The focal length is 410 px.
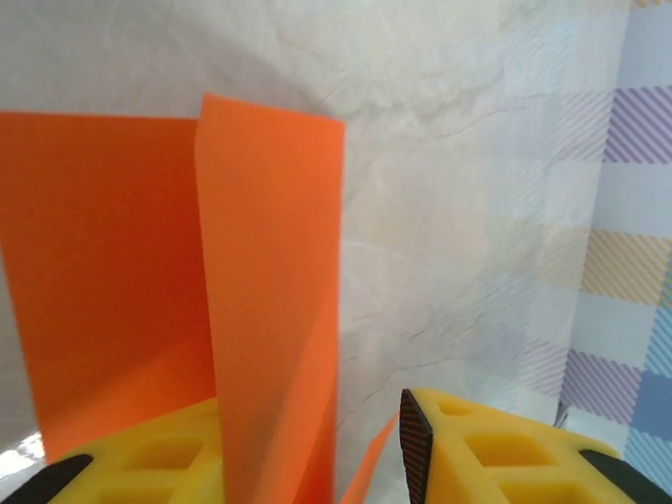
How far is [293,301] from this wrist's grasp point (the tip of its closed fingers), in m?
0.05

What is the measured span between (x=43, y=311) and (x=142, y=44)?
0.201 ft

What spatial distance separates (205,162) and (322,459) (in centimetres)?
12.4

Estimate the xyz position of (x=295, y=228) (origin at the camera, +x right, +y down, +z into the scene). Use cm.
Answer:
(-1.1, -0.8, 12.9)

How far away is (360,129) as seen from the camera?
5.85 inches

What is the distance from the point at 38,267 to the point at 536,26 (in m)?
0.29

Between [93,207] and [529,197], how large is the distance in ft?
0.95

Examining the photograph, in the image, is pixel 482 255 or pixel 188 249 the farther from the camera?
pixel 482 255

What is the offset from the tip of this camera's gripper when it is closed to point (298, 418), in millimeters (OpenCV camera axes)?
(-11, 21, 47)

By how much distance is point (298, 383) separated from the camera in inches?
5.59

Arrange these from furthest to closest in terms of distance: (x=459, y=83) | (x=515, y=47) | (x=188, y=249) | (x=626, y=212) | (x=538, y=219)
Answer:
1. (x=626, y=212)
2. (x=538, y=219)
3. (x=515, y=47)
4. (x=459, y=83)
5. (x=188, y=249)

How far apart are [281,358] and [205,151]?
0.225 feet

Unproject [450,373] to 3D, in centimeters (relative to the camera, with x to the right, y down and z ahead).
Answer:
(7.4, 7.4, 25.3)

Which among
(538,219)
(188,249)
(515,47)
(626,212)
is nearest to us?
(188,249)

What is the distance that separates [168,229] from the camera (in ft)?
0.34

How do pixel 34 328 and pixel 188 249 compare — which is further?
pixel 188 249

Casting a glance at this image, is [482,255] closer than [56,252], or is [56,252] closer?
[56,252]

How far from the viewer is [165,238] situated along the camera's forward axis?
0.335 feet

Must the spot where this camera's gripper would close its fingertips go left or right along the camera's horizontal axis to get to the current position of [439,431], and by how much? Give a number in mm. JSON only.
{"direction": "right", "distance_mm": 18}

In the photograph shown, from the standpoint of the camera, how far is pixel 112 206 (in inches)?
3.61

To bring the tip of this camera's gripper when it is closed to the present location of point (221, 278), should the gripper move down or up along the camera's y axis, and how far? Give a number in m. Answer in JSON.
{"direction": "up", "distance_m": 0.029}

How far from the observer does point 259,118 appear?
0.375 ft

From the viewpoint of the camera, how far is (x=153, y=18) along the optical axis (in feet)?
0.30

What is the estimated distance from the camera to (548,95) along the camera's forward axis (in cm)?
28.9

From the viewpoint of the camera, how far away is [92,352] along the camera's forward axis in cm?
9.5

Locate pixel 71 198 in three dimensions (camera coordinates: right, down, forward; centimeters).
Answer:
(-5.4, -1.1, 8.6)

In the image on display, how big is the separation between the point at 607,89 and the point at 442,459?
48.7 centimetres
